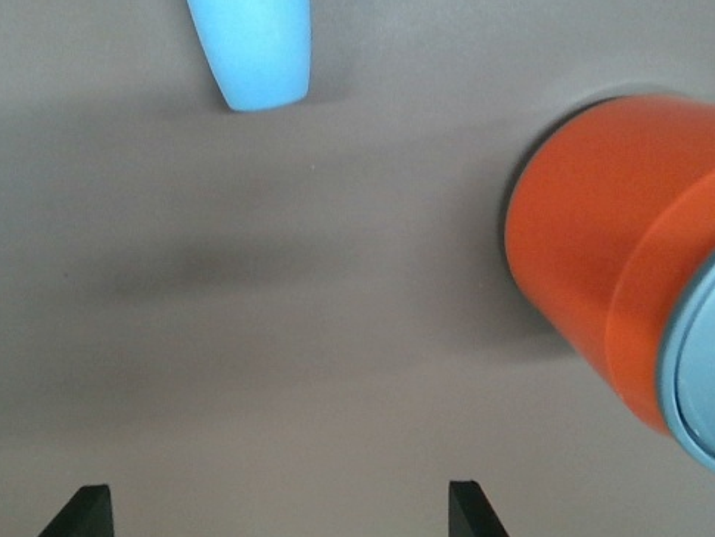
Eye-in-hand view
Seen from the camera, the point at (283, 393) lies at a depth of 49.2 centimeters.
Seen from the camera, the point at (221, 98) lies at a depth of 39.5 centimeters.
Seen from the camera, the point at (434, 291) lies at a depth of 46.6 centimeters.
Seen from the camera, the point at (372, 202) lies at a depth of 43.3 centimeters.
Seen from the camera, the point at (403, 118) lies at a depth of 41.1 centimeters.
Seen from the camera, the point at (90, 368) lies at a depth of 46.8 centimeters.
